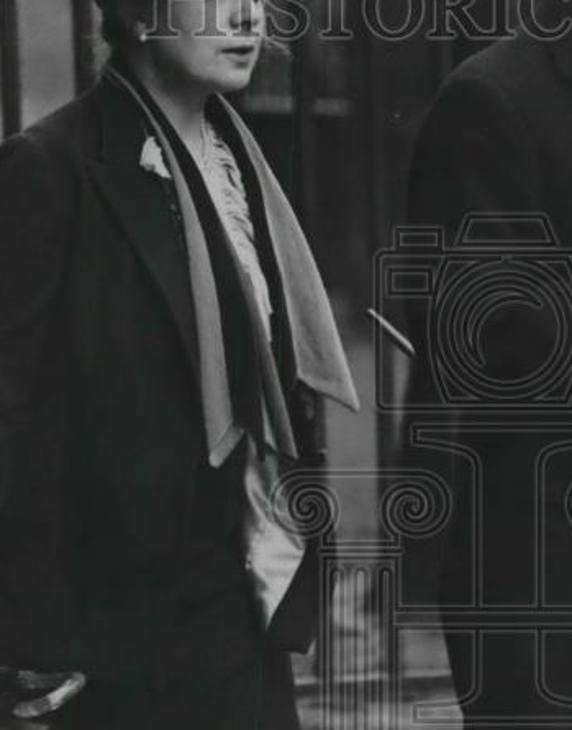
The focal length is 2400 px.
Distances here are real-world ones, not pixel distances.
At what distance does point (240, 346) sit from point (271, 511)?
0.83ft

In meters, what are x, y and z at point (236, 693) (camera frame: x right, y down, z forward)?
(-0.07, 0.49, 3.55)

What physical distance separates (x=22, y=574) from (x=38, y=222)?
1.68 ft

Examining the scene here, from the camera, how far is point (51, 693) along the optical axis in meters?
3.47

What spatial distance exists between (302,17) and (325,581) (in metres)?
0.90

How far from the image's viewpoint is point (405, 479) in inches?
146

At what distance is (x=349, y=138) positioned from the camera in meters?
4.68

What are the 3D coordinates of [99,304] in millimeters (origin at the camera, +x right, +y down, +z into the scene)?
(-269, -87, 3475)

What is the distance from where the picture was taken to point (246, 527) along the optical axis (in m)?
3.53

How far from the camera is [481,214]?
3.63 m

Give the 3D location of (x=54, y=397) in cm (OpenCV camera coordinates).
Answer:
(-34, 5, 350)

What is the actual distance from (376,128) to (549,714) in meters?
1.42

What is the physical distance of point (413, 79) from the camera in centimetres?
407

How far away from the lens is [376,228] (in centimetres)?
406

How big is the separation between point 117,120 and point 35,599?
27.9 inches

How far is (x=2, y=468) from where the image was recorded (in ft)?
11.4

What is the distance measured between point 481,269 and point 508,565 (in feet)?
1.49

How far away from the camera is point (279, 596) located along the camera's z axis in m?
3.56
